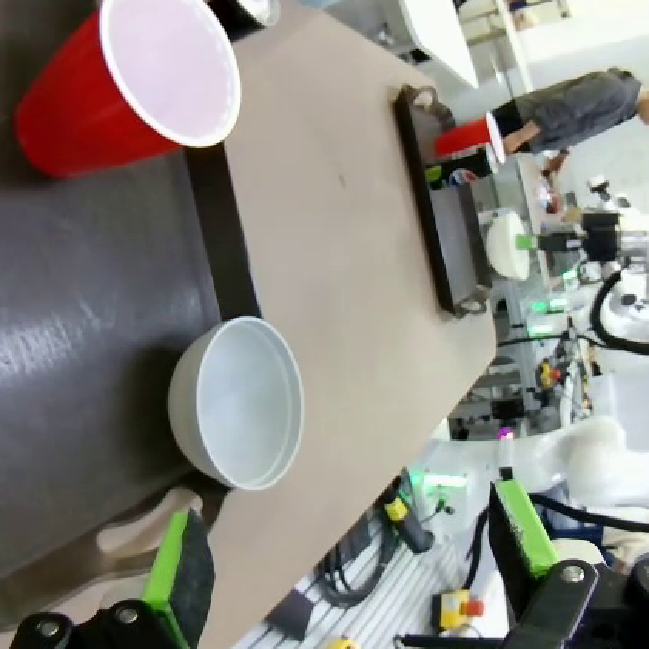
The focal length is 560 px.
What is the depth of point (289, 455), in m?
0.391
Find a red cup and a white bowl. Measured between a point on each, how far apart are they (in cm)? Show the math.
Red cup: at (111, 102), depth ≈ 22.8 cm
White bowl: at (235, 395), depth ≈ 40.6 cm
Gap across the image ≈ 16.2 cm
Depth gap = 40.6 − 22.8 = 17.8 cm
Total distance = √(gap across the image² + depth gap²) = √(16.2² + 17.8²) = 24.1 cm
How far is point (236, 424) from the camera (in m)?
0.401
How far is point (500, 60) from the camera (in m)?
3.475
